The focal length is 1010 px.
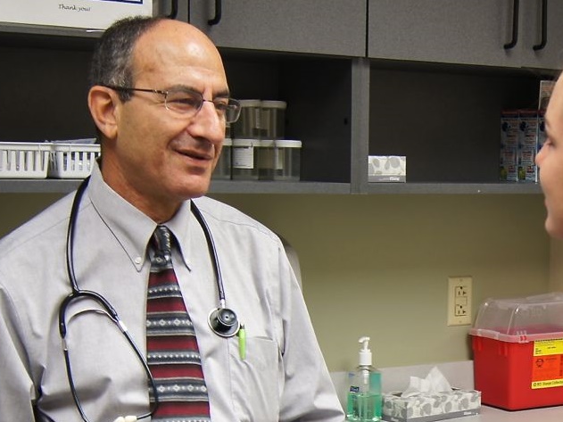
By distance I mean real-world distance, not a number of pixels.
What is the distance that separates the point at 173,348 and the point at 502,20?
1.24 metres

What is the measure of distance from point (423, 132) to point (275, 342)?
1.08m

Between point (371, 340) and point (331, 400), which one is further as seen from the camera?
point (371, 340)

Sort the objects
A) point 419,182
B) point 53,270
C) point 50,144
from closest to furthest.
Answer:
point 53,270, point 50,144, point 419,182

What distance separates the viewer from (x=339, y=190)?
229 cm

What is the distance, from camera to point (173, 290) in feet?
5.59

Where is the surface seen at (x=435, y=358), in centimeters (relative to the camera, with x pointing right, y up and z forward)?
(43, -41, 279)

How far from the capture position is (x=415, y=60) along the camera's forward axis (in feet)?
7.63

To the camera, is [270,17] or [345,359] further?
[345,359]

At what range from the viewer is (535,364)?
8.73ft

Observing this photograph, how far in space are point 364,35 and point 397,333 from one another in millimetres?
878

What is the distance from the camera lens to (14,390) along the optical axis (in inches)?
61.7

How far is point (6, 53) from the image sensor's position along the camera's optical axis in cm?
223

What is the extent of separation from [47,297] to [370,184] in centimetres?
91

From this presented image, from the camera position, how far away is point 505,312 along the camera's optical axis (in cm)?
275

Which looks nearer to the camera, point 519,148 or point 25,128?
point 25,128

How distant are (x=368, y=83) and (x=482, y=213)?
73cm

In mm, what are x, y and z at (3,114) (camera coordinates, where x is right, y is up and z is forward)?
(-594, 207, 2235)

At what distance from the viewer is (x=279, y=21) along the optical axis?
7.15 feet

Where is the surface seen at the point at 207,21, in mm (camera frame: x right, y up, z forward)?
(-151, 389, 2103)

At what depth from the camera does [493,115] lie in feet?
9.11

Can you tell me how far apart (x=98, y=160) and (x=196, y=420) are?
0.48 m

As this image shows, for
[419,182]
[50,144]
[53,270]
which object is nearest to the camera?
[53,270]
